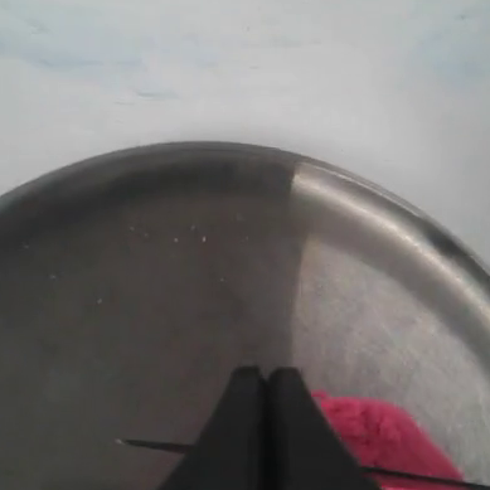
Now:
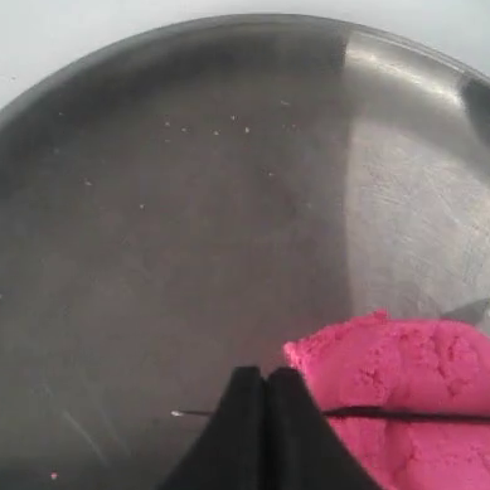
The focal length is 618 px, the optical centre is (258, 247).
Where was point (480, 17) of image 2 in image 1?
[417, 158]
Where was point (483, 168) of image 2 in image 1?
[415, 289]
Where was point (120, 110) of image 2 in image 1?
[90, 214]
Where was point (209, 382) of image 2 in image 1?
[148, 474]
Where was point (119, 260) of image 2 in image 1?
[73, 350]
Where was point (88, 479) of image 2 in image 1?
out of view
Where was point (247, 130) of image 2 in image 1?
[204, 239]
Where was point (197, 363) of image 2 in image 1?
[137, 455]
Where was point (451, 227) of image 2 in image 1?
[385, 340]
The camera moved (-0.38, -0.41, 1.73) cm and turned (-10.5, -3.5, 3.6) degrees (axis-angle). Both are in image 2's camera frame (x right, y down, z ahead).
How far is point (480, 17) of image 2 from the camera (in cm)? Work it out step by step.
In image 1: (417, 158)
Lens distortion: small
Corrected for the turn = (417, 158) rotated by (10.5, 3.5, -3.6) degrees = (457, 23)
Parallax in x = 457 - 480 = -23 px
Pixels from centre = 457 - 258 = 199 px
Depth = (focal length × move right - pixels from centre × move ahead) / parallax = (618 × (-0.38) - 199 × 1.73) / (-23) = (-234.84 - 344.27) / (-23) = -579.11 / (-23) = 25.2 cm
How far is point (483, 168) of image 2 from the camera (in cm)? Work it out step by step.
In image 1: (415, 289)
Lens distortion: small
Corrected for the turn = (415, 289) rotated by (10.5, 3.5, -3.6) degrees = (456, 164)
Parallax in x = 456 - 483 = -27 px
Pixels from centre = 456 - 258 = 198 px
Depth = (focal length × move right - pixels from centre × move ahead) / parallax = (618 × (-0.38) - 198 × 1.73) / (-27) = (-234.84 - 342.54) / (-27) = -577.38 / (-27) = 21.4 cm
